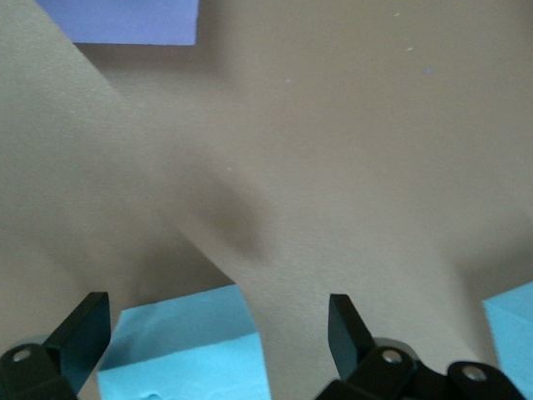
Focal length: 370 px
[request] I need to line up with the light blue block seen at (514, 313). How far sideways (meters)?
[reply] 0.159m right, approximately.
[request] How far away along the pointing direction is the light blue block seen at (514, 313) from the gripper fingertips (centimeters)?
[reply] 3.5cm or so.
